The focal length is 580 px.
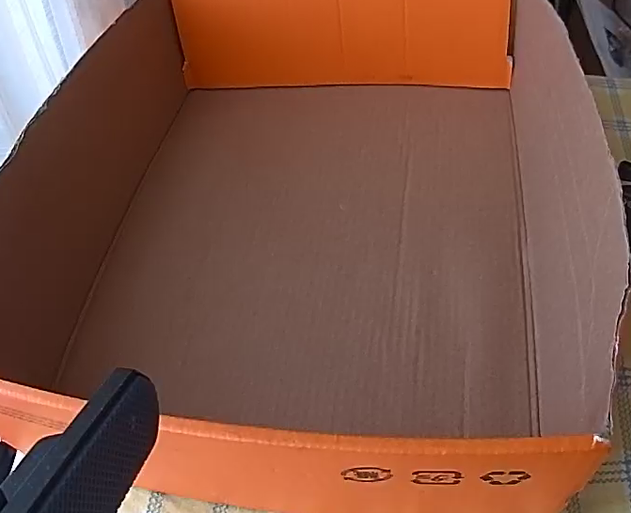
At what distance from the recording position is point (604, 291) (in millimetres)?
180

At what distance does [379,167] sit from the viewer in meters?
0.340

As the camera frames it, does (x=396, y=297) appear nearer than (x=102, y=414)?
No

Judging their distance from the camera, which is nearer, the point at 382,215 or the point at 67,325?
the point at 67,325

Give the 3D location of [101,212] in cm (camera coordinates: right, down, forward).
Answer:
(-12.5, -2.3, 32.0)

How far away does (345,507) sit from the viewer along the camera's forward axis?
7.76 inches

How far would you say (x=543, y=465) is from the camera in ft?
0.458

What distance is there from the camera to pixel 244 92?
0.407 metres

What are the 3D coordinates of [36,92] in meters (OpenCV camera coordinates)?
(-0.218, -0.119, 0.397)

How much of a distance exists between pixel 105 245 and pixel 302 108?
161mm

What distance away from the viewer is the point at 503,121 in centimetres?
35.2

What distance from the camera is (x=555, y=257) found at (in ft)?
0.792

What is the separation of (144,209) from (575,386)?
26.0cm

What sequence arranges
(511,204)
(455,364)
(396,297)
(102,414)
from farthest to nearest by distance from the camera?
(511,204) → (396,297) → (455,364) → (102,414)

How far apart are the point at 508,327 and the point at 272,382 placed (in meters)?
0.112

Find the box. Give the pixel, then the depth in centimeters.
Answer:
(310,253), 30.6 centimeters

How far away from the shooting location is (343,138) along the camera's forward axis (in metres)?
0.361

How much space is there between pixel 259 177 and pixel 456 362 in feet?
0.544
